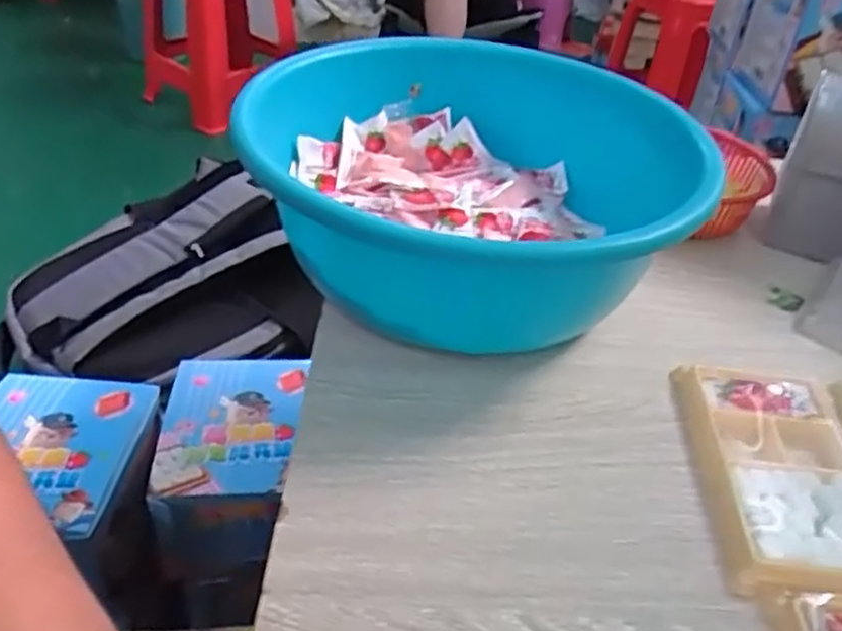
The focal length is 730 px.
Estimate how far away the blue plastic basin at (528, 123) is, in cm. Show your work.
Endpoints: (229, 138), (724, 189)
Actual size: about 32.3 cm
Size in the image = sqrt((724 - 229)^2 + (189 - 138)^2) = 498 px
Depth = focal length * actual size / size in the image = 730 * 32.3 / 498 = 47.3 cm
